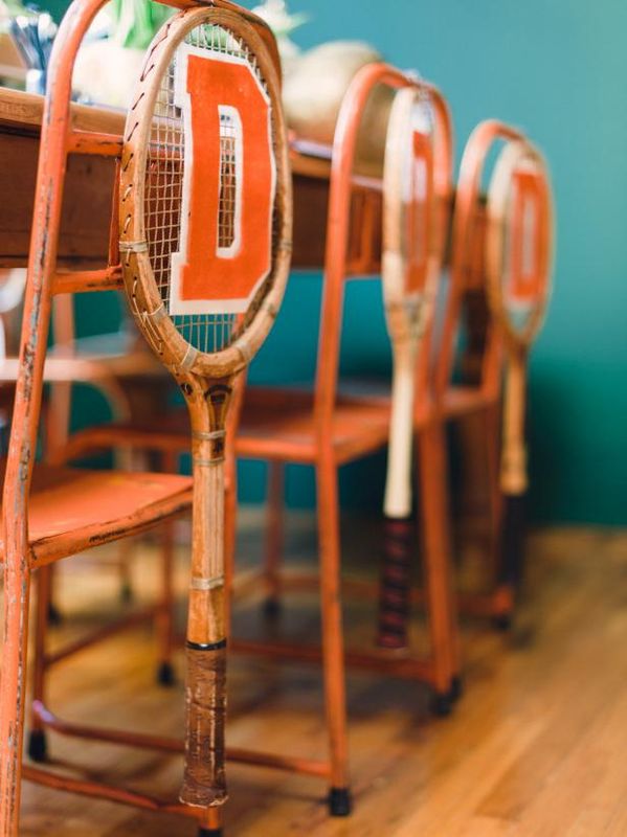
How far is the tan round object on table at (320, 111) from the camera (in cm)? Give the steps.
Edges: (359, 41), (359, 171)
Actual size ≈ 16.4 cm
Apparent size = 171 - 41 = 130 px
Focal length ≈ 1890 px
Distance = focal length × actual size / apparent size = 1890 × 16.4 / 130 = 238.4 cm
